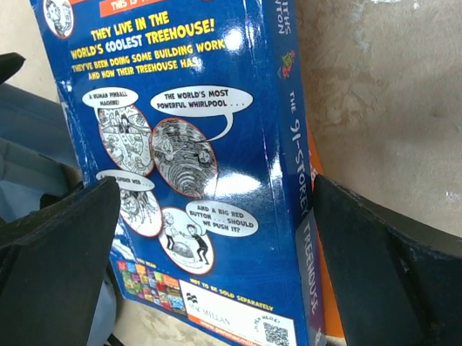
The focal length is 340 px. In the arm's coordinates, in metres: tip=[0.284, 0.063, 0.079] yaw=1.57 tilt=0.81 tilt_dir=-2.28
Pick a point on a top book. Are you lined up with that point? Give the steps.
Top book: pixel (169, 31)
Spot straight below the gripper: (214, 183)
Error right in the image ≈ -0.018 m
Error up in the image ≈ 0.063 m
Image right, in the arm's axes = (cos(yaw), sin(yaw)) = (cos(1.57), sin(1.57)) = (0.001, 1.000)
Image up, in the arm's axes = (-sin(yaw), cos(yaw)) = (-1.000, 0.001)
Move = error right × image right + error up × image up = -0.018 × (0.001, 1.000) + 0.063 × (-1.000, 0.001) = (-0.063, -0.018) m
Goal = tip + move = (0.284, 0.063) + (-0.063, -0.018) = (0.221, 0.045) m
Distance to move = √((-0.063)² + (-0.018)²) = 0.066 m
Lined up (within 0.02 m)? 0.066 ≥ 0.02, so no
